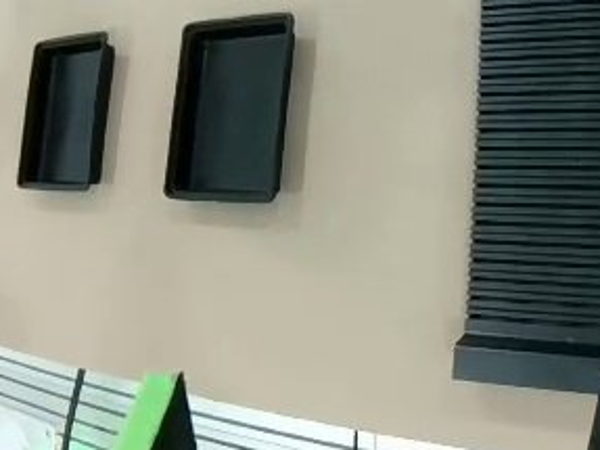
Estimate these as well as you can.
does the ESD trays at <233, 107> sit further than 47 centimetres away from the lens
yes
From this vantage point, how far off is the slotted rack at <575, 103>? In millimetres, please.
About 577 millimetres.
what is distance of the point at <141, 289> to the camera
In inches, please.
I'd say 32.6 inches.
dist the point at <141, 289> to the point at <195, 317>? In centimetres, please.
My estimate is 8.2 centimetres.
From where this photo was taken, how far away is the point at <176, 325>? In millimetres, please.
Roughly 798 millimetres from the viewpoint.
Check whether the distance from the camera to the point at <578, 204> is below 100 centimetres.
yes
